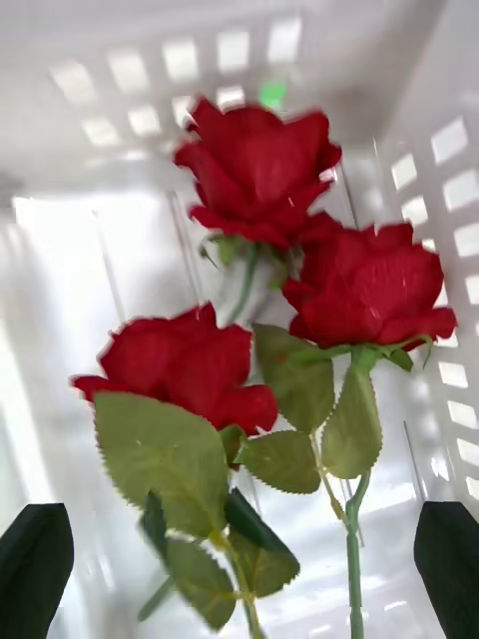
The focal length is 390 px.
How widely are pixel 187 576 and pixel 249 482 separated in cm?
9.7

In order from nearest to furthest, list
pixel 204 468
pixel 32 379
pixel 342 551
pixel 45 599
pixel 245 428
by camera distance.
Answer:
pixel 45 599, pixel 204 468, pixel 245 428, pixel 32 379, pixel 342 551

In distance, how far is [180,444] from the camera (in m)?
0.160

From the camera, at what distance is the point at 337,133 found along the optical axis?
243 millimetres

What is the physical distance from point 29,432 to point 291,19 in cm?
23.8

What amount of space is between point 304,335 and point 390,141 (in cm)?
12.6

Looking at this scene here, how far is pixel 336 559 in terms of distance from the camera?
0.251m

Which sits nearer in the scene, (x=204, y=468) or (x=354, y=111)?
(x=204, y=468)

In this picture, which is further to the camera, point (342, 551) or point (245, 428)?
point (342, 551)

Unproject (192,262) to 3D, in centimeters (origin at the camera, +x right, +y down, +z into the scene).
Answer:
(-2.6, -3.6, 24.1)

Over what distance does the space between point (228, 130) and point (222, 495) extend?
0.530 ft

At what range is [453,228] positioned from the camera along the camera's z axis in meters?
0.204

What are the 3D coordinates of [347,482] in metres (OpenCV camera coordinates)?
(0.073, 0.104, 0.250)

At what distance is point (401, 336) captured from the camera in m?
0.190

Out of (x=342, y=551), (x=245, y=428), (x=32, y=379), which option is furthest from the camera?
(x=342, y=551)

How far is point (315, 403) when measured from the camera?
20.4 cm

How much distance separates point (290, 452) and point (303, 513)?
0.073 meters

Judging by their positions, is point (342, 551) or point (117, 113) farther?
point (342, 551)

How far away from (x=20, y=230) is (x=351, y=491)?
26.3cm

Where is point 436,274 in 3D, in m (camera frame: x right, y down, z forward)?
(0.104, -0.024, 0.200)

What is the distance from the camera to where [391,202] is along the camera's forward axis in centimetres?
24.1

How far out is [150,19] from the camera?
15.4 centimetres

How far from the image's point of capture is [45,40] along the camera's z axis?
0.152m
